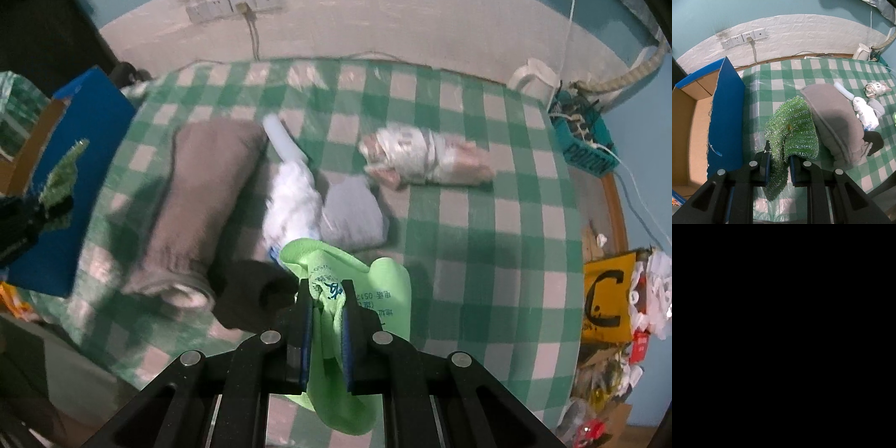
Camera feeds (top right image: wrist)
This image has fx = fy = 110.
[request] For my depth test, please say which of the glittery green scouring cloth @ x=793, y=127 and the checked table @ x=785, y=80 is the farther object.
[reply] the checked table
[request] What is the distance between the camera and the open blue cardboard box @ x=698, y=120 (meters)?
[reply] 0.253 m
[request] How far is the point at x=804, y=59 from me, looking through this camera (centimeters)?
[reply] 29.1 cm
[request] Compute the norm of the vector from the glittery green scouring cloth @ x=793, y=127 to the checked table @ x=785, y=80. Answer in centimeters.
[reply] 18.8 cm
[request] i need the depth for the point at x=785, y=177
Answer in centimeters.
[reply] 9.5 cm
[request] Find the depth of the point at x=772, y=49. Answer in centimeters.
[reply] 74.4 cm
